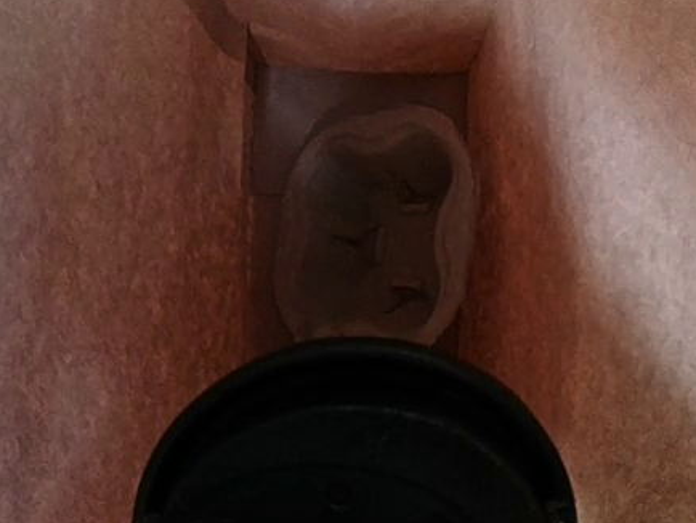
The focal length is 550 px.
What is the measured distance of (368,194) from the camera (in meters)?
0.26

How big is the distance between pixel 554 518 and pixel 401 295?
185 mm

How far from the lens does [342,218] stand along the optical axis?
0.27 m

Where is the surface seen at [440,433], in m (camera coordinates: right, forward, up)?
(0.014, 0.081, -0.026)

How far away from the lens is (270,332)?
276 millimetres

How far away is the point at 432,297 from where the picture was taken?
0.26 metres

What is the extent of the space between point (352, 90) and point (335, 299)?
0.353 ft

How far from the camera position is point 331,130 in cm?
27.1

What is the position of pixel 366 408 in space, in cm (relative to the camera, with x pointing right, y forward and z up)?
(0.3, 8.2, -2.2)

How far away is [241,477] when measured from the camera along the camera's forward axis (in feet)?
0.26

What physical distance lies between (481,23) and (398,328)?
0.15 metres

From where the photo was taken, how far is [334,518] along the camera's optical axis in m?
0.08

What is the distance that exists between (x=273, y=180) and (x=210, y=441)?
20.6 centimetres

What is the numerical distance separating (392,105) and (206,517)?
0.24 meters

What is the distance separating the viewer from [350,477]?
0.08 metres

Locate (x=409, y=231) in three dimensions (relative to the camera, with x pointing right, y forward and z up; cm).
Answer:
(3.0, 26.4, 1.4)

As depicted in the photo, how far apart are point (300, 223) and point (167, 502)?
19.6 cm

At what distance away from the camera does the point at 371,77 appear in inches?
10.92
